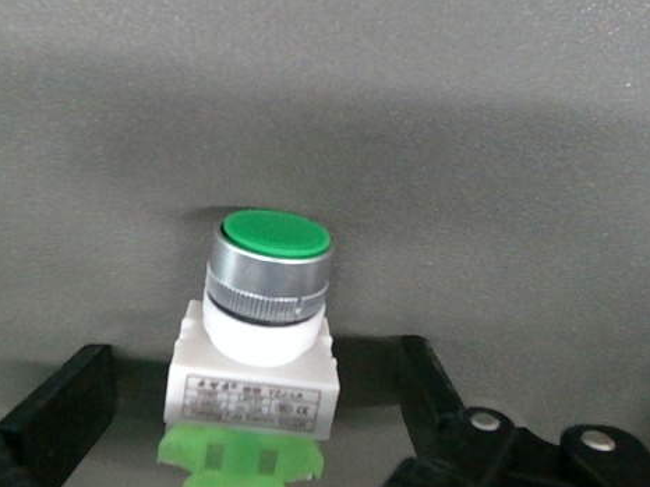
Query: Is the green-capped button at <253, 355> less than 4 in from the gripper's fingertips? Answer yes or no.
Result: yes
